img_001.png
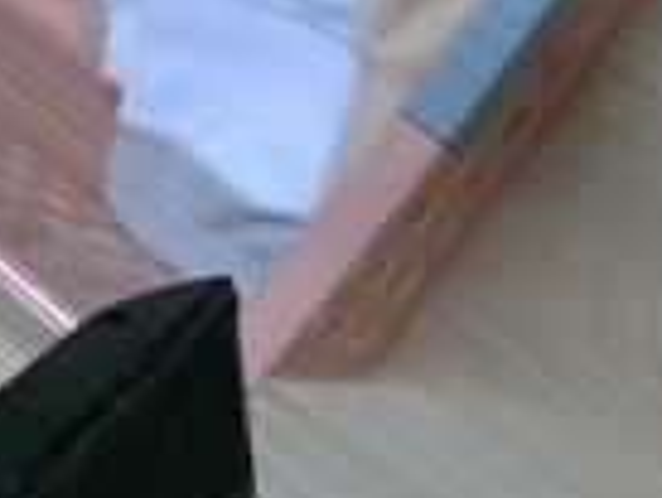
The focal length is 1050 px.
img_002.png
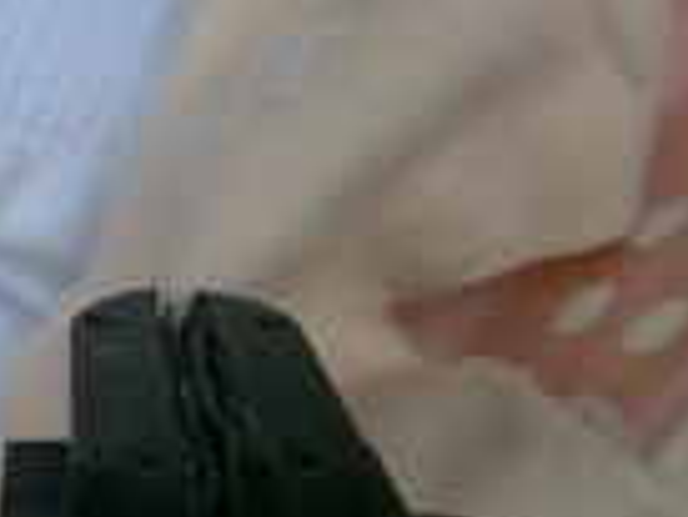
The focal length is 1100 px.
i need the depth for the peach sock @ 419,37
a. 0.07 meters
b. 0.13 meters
b
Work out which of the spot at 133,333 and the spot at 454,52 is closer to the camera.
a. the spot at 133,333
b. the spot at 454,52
a
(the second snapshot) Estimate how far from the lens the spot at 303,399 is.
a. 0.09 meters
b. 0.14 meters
a
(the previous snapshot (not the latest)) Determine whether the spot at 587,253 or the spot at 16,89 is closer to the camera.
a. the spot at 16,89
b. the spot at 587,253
b
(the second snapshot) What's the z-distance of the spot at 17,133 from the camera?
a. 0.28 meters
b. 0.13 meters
b
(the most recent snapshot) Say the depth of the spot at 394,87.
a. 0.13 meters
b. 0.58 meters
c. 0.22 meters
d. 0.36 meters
a
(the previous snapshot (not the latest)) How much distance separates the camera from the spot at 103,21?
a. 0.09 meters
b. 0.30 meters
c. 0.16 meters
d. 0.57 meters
b
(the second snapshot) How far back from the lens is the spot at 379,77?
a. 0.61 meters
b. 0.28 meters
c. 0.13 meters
c
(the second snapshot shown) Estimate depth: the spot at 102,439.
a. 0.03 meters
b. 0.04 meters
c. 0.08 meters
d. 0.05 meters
c
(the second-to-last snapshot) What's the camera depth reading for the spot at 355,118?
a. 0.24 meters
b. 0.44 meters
a
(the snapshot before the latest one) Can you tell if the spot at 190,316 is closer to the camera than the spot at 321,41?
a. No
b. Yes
b
